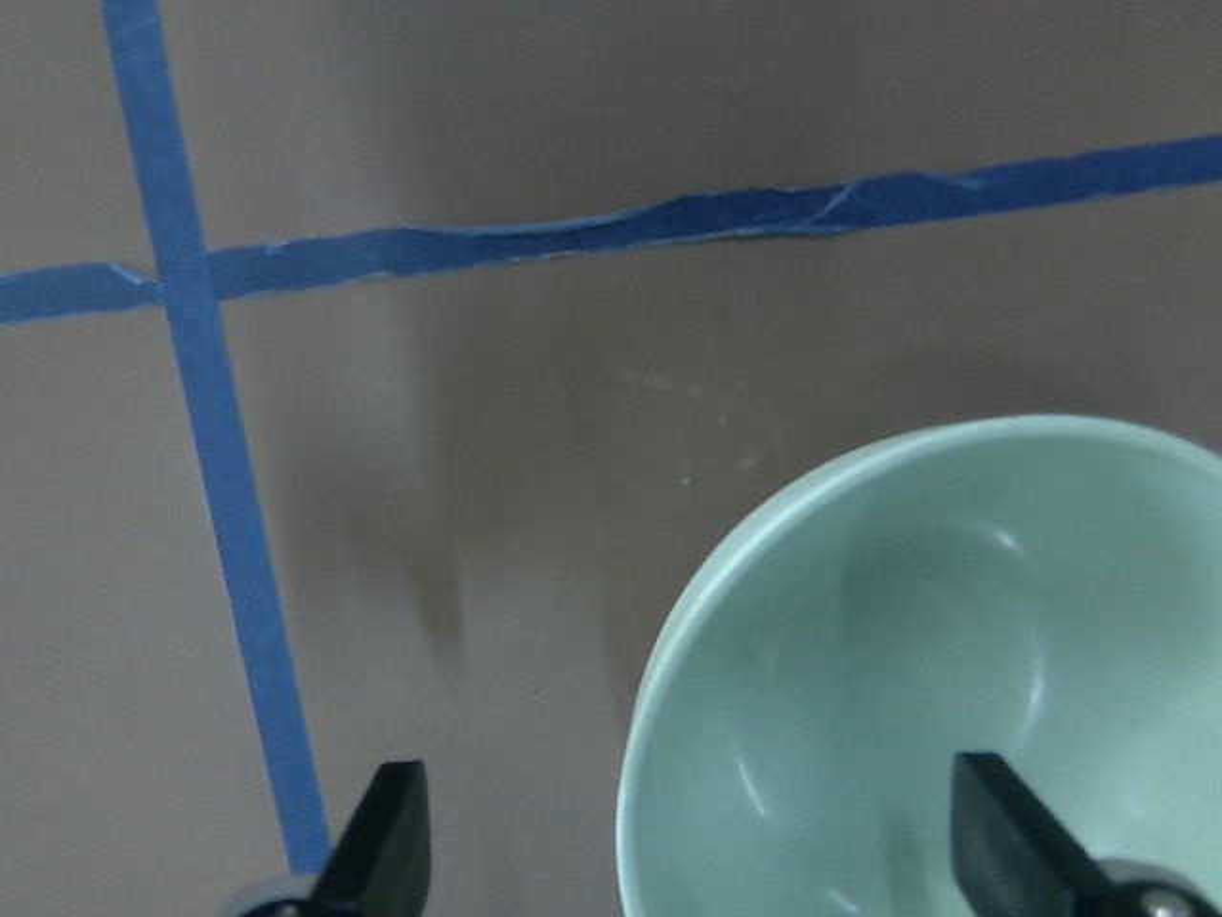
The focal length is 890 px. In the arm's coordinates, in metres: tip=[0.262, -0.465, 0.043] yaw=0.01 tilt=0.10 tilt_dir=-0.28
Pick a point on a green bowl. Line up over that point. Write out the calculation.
Green bowl: at (990, 583)
Spot straight below the gripper: (676, 756)
Error right in the picture ≈ 0.071 m
Error up in the picture ≈ 0.025 m
Picture right, in the arm's axes = (cos(yaw), sin(yaw)) = (cos(0.01), sin(0.01)) = (1.000, 0.010)
Picture up, in the arm's axes = (-sin(yaw), cos(yaw)) = (-0.010, 1.000)
Move = error right × picture right + error up × picture up = 0.071 × (1.000, 0.010) + 0.025 × (-0.010, 1.000) = (0.071, 0.026) m
Target = tip + move = (0.262, -0.465) + (0.071, 0.026) = (0.333, -0.439) m
Length of the move = √(0.071² + 0.026²) = 0.076 m
Already lined up (within 0.02 m)? 0.076 ≥ 0.02, so no
